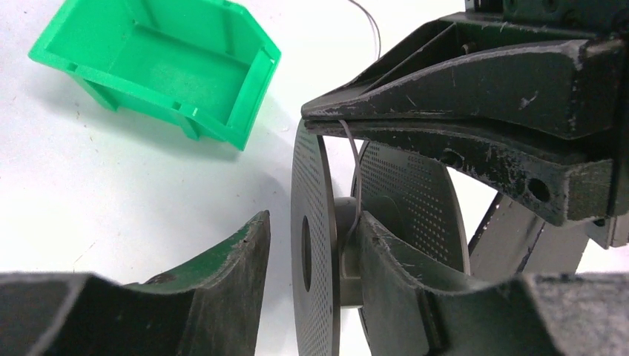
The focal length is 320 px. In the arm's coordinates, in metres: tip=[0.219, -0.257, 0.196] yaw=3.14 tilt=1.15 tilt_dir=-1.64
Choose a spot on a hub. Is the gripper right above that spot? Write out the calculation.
Hub: pixel (348, 245)
Going straight down, the gripper lands at: (310, 221)
Gap right in the picture ~ 0.021 m
Gap up in the picture ~ -0.011 m
Picture right, in the arm's axes = (cos(yaw), sin(yaw)) = (cos(3.14), sin(3.14)) = (-1.000, 0.002)
Picture up, in the arm's axes = (-sin(yaw), cos(yaw)) = (-0.002, -1.000)
Move = gap right * picture right + gap up * picture up = 0.021 * (-1.000, 0.002) + (-0.011) * (-0.002, -1.000) = (-0.021, 0.011) m
New position = tip + move = (0.219, -0.257) + (-0.021, 0.011) = (0.198, -0.246) m
Distance to move = sqrt((-0.021)**2 + 0.011**2) = 0.024 m
Lined up (within 0.02 m)? 0.024 >= 0.02, so no
